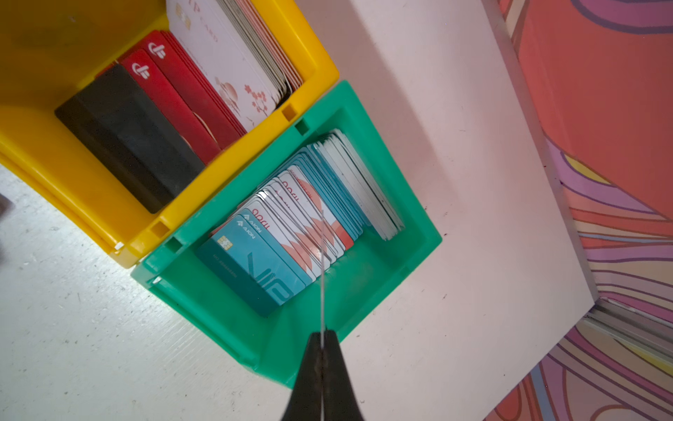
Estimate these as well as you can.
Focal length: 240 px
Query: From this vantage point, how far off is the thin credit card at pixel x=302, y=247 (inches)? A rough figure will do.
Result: Maybe 8in.
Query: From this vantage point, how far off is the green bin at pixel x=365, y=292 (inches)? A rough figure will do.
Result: Maybe 7in.
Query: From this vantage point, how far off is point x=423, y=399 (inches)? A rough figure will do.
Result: Maybe 12in.
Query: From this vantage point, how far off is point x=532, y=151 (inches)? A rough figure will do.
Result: Maybe 11in.
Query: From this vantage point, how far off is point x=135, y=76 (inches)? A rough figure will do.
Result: Maybe 7in.
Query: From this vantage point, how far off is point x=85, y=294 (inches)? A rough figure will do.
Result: Maybe 7in.
